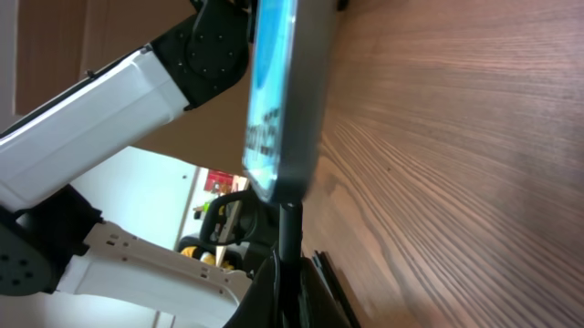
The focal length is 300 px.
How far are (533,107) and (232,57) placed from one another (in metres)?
0.264

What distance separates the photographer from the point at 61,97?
232 millimetres

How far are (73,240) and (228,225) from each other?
1.814 m

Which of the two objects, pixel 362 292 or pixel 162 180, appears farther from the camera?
pixel 162 180

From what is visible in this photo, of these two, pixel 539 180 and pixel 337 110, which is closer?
pixel 539 180

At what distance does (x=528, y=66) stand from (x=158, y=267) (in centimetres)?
41.9

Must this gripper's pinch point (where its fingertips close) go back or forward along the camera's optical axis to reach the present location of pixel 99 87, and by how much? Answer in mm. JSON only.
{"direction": "forward", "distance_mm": 129}

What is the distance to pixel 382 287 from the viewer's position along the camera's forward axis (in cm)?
38.1

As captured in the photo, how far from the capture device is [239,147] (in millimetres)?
838

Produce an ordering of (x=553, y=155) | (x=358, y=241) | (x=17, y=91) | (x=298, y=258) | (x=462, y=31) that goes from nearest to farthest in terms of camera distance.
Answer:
(x=298, y=258)
(x=553, y=155)
(x=462, y=31)
(x=358, y=241)
(x=17, y=91)

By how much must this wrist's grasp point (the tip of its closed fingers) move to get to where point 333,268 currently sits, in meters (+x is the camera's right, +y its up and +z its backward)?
(0.076, -0.144, -0.408)

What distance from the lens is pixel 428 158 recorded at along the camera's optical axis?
363 mm

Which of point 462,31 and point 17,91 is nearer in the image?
point 462,31

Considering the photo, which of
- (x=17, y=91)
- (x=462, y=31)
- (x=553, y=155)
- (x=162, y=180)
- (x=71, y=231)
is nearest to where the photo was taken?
(x=553, y=155)

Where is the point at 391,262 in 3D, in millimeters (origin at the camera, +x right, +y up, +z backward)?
(131, -127, -376)

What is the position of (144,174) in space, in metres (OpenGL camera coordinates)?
(-1.131, -0.086, -2.308)

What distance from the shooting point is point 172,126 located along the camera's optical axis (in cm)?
77.6

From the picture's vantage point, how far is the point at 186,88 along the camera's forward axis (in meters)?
0.234

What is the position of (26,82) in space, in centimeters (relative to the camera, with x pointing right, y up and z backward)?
(-64.4, 19.9, -71.7)

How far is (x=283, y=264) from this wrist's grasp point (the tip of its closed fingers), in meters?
0.011

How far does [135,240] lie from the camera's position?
0.328 meters

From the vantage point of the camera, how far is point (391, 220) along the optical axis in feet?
1.306

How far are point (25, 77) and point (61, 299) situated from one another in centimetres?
270.7

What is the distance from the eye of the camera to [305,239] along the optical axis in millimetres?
641

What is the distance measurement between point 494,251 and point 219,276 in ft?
0.944

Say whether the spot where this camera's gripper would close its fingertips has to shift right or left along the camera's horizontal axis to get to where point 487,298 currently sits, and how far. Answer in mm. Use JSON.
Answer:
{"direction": "right", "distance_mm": 173}

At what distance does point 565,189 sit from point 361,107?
0.363 m
